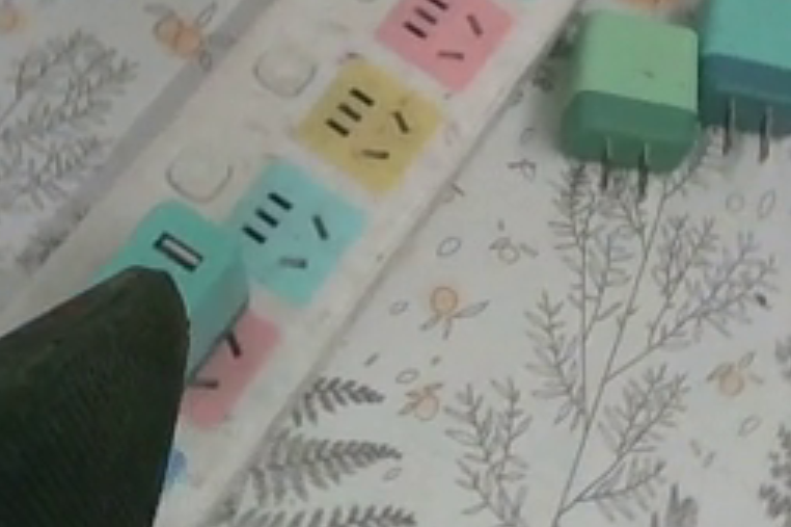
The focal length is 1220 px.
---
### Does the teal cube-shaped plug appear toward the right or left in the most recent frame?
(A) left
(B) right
B

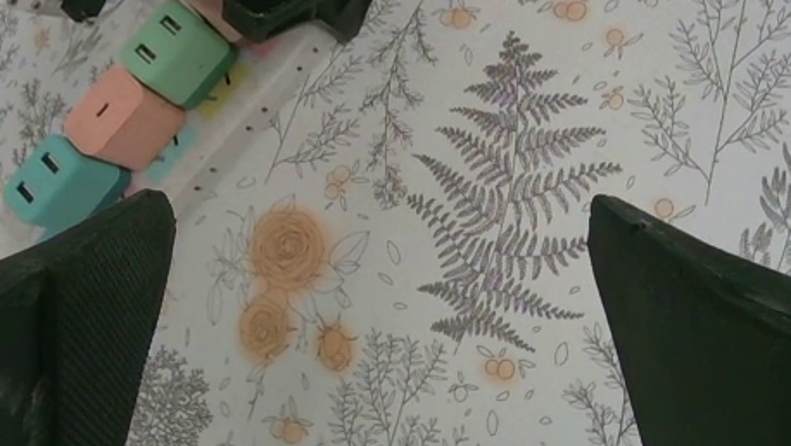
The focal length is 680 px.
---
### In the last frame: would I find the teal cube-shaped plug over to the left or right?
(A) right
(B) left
B

